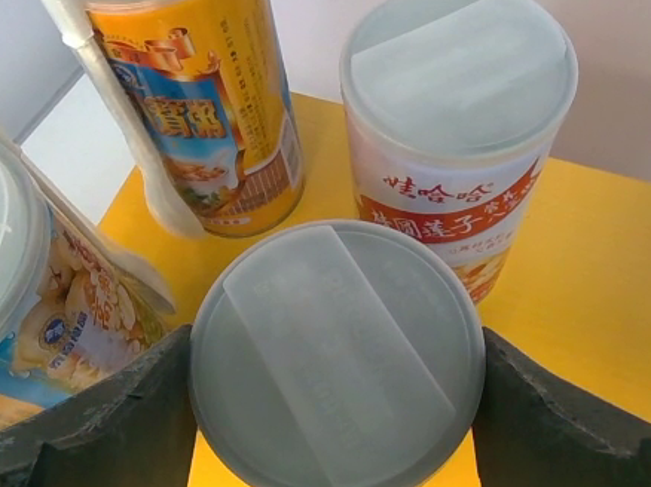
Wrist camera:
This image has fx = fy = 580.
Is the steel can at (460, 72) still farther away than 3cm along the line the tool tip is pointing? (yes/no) Yes
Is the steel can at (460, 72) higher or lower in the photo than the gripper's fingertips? Higher
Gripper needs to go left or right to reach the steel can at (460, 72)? Right
